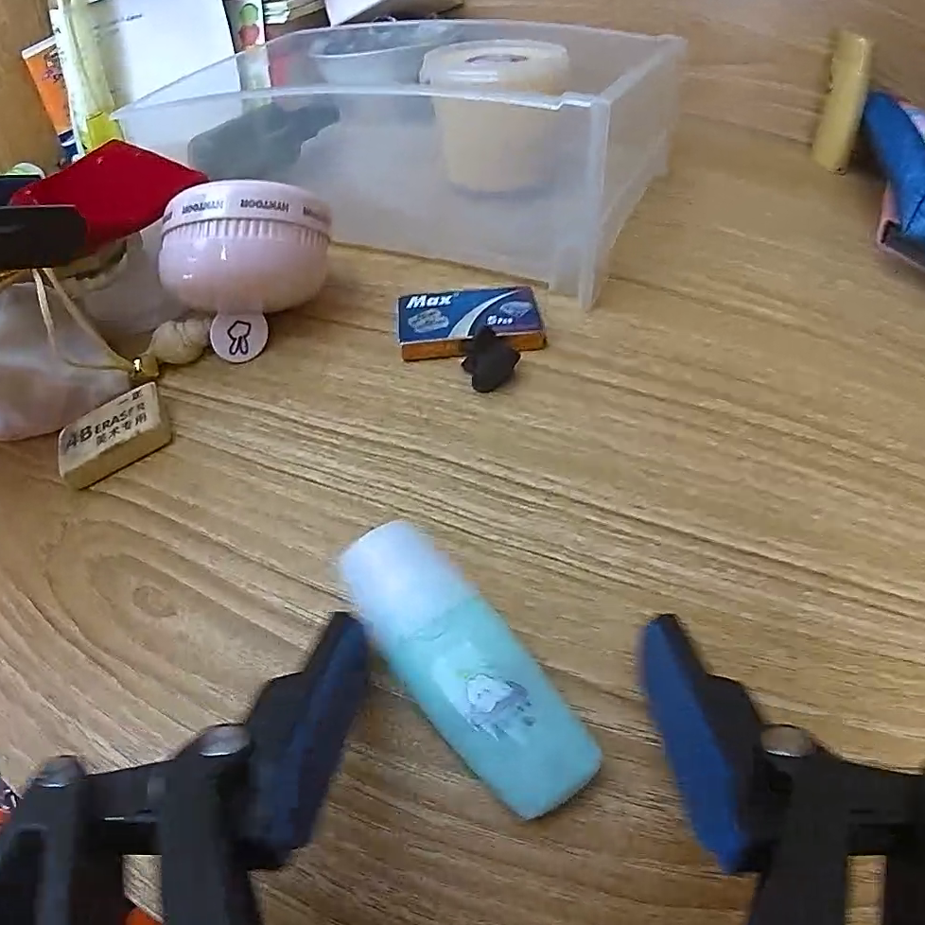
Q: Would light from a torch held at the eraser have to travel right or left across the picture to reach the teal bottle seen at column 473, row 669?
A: Right
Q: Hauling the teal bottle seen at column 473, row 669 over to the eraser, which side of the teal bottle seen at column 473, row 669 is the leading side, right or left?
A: Left
